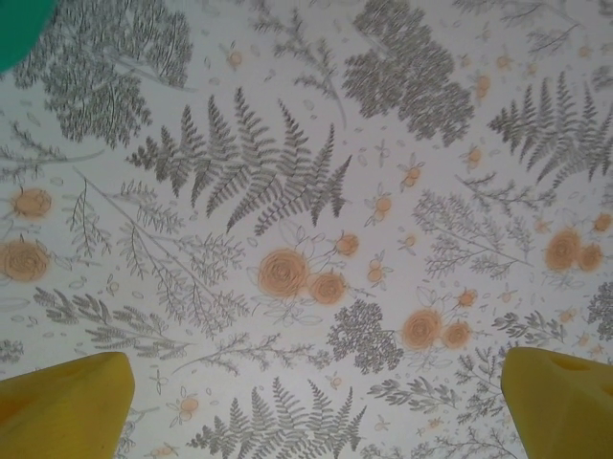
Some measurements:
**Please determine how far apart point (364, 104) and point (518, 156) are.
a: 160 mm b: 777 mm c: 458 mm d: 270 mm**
a: 160 mm

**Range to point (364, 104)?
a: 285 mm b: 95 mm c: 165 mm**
a: 285 mm

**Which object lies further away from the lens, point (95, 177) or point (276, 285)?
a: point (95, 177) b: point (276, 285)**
b: point (276, 285)

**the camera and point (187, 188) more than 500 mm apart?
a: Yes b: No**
b: No

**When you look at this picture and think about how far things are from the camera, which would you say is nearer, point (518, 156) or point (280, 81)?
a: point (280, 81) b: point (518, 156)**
a: point (280, 81)

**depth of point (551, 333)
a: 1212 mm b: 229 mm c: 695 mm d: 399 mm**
d: 399 mm

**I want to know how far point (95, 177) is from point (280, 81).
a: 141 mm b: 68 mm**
a: 141 mm

